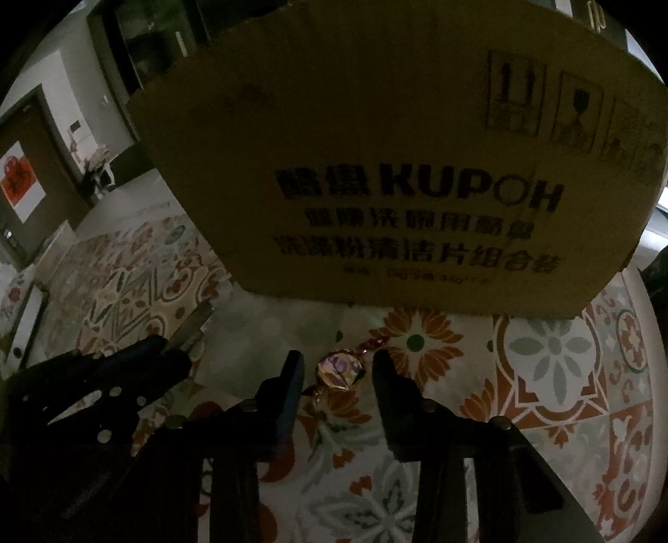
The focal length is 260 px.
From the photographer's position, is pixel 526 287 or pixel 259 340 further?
pixel 259 340

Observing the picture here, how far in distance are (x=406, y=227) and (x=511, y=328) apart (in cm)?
9.6

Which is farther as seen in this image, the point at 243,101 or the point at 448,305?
the point at 448,305

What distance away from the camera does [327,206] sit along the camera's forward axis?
94mm

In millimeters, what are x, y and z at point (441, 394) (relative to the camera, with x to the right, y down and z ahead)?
(53, 54, 117)

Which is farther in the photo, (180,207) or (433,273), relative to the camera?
(180,207)

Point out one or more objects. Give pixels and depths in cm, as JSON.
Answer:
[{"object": "foil-wrapped candy", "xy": [338, 369], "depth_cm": 12.0}, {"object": "box", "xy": [396, 158], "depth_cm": 7.0}]

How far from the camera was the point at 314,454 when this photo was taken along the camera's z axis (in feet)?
0.364

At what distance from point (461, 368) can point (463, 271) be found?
0.054m

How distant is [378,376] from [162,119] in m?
0.141

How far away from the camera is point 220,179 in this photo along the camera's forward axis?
92mm

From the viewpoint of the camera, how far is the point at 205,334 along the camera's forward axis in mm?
169

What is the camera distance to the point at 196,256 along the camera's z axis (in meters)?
0.228

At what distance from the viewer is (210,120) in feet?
0.223

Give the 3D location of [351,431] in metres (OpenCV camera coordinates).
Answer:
(0.007, 0.072, 0.115)

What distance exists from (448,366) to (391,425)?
6.1 centimetres

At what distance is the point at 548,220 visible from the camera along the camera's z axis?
0.223 feet

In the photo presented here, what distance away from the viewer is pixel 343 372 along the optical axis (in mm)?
119
